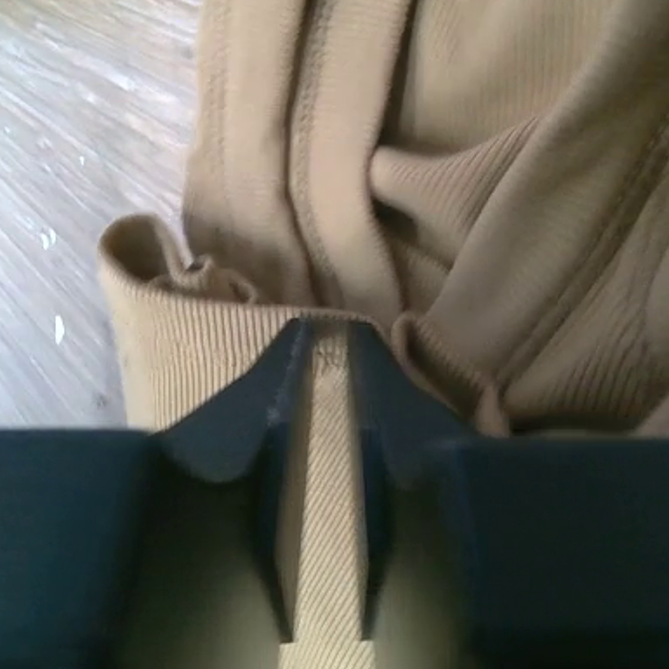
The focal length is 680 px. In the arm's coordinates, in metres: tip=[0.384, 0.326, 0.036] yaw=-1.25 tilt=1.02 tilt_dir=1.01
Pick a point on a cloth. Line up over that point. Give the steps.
Cloth: pixel (581, 158)
Spot straight below the gripper: (325, 336)
Gap right in the picture ≈ 0.055 m
Gap up in the picture ≈ 0.040 m
Picture right, in the arm's axes = (cos(yaw), sin(yaw)) = (cos(-1.25), sin(-1.25)) = (0.315, -0.949)
Picture up, in the arm's axes = (-sin(yaw), cos(yaw)) = (0.949, 0.315)
Move = gap right × picture right + gap up × picture up = 0.055 × (0.315, -0.949) + 0.040 × (0.949, 0.315) = (0.055, -0.040) m
Target = tip + move = (0.384, 0.326) + (0.055, -0.040) = (0.439, 0.286) m
Length of the move = √(0.055² + (-0.040)²) = 0.068 m
Already lined up (within 0.02 m)? 0.068 ≥ 0.02, so no
